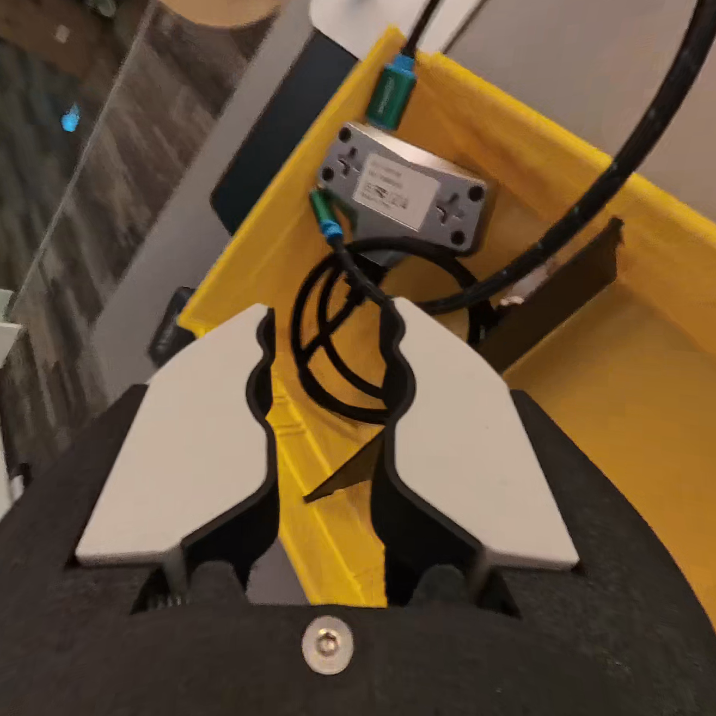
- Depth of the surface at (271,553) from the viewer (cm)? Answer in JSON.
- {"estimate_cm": 36}
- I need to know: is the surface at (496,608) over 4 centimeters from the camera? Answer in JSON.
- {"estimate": true}
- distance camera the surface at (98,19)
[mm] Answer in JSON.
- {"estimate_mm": 2315}
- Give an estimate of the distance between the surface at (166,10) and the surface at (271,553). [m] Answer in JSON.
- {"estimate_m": 2.57}
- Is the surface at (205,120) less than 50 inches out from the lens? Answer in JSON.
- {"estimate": false}
